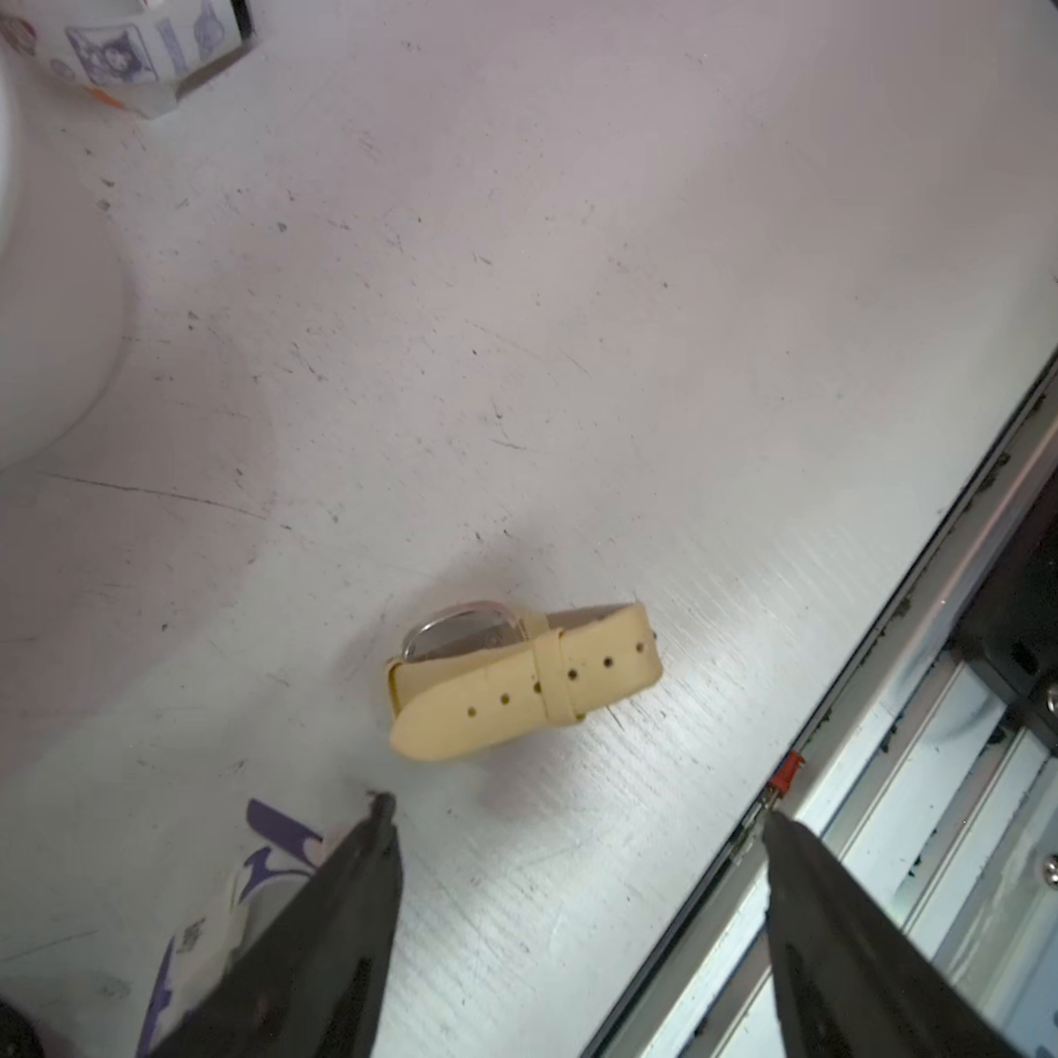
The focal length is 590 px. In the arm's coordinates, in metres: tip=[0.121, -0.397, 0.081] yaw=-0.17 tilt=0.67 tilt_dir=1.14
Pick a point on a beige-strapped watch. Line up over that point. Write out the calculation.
Beige-strapped watch: pixel (499, 670)
Where the gripper would land: (523, 761)
Offset right in the picture ≈ -0.012 m
Offset up in the picture ≈ 0.026 m
Picture right, in the arm's axes = (cos(yaw), sin(yaw)) = (cos(-0.17), sin(-0.17)) = (0.986, -0.169)
Picture up, in the arm's axes = (-sin(yaw), cos(yaw)) = (0.169, 0.986)
Move = offset right × picture right + offset up × picture up = -0.012 × (0.986, -0.169) + 0.026 × (0.169, 0.986) = (-0.007, 0.028) m
New position = tip + move = (0.121, -0.397) + (-0.007, 0.028) = (0.114, -0.369) m
Distance to move = √((-0.007)² + 0.028²) = 0.029 m
Lined up already (within 0.02 m)? 0.029 ≥ 0.02, so no
